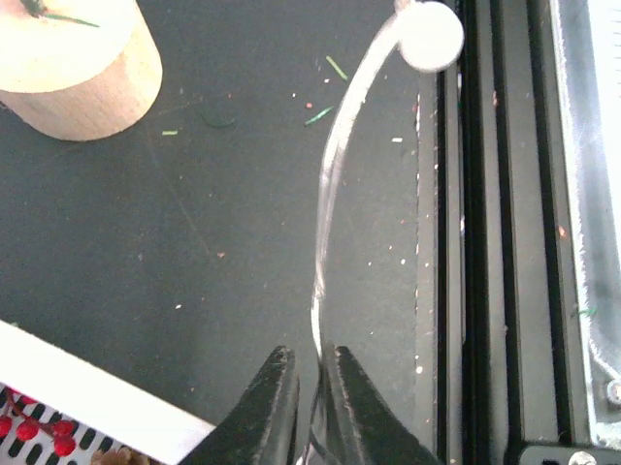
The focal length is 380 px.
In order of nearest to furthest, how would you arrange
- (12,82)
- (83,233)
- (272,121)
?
1. (12,82)
2. (83,233)
3. (272,121)

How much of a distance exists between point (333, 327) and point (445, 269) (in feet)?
0.263

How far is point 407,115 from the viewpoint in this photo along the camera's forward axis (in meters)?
0.258

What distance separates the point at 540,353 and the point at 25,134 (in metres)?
0.340

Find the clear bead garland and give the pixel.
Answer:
(327, 203)

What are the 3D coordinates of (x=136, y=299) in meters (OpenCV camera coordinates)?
(-0.099, 0.036, 0.214)

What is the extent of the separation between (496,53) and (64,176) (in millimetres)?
307

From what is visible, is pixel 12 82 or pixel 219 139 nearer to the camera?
pixel 12 82

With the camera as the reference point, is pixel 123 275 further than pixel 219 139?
No

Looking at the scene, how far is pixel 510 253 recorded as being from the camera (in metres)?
0.238

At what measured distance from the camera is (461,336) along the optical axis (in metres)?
0.230

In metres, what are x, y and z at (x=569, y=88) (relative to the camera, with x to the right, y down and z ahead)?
(0.185, -0.106, 0.271)

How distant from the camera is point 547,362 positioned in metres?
0.224

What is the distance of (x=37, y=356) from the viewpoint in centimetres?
10.8

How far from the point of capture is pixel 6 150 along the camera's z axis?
0.229m

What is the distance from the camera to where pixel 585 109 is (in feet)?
0.879

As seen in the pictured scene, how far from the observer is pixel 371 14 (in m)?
0.276

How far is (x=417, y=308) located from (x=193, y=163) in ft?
0.535
